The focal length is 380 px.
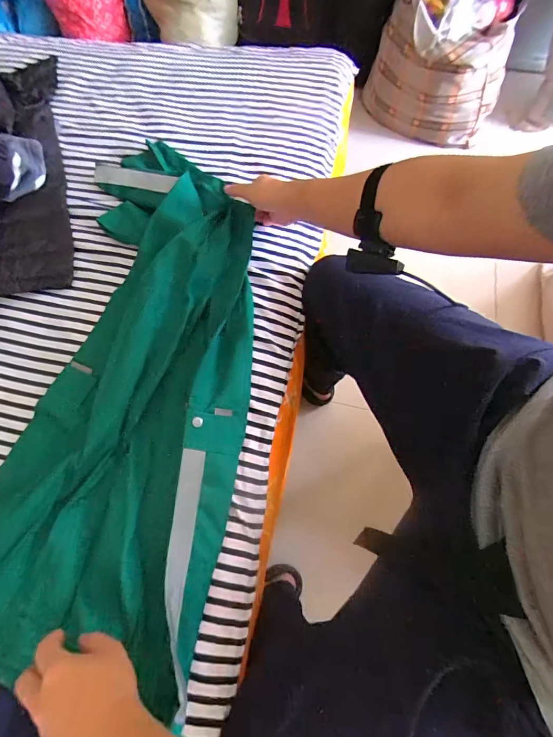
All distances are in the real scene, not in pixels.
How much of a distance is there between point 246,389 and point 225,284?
0.179 metres

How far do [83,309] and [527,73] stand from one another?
1810 mm

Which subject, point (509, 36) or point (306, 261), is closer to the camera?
point (306, 261)

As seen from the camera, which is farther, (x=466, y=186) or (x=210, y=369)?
(x=210, y=369)

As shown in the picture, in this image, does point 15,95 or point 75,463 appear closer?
point 75,463

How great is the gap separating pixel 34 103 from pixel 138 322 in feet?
1.891

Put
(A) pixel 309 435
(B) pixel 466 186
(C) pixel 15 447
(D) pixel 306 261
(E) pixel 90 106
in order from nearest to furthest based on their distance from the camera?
(B) pixel 466 186, (C) pixel 15 447, (D) pixel 306 261, (E) pixel 90 106, (A) pixel 309 435

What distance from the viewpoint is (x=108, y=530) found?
1.622ft

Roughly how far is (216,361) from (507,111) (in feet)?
5.585

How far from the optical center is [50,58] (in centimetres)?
78.6

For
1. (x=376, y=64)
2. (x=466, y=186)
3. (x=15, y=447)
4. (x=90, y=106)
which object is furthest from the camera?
(x=376, y=64)

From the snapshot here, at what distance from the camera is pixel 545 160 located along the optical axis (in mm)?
294

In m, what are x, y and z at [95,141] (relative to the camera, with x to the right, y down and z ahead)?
(-0.380, -0.476, 0.738)

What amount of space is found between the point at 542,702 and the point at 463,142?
151.6cm

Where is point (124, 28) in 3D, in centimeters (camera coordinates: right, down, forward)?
(-58.4, -130.6, 132.5)

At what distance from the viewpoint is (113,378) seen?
572mm

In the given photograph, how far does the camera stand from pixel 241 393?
0.567m

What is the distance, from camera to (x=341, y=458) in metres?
1.035

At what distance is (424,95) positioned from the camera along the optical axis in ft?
3.892

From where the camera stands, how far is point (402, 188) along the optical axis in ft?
1.401

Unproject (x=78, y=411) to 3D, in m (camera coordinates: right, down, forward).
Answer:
(-0.297, 0.062, 0.557)

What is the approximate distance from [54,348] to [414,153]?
4.633 feet

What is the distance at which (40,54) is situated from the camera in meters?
0.797
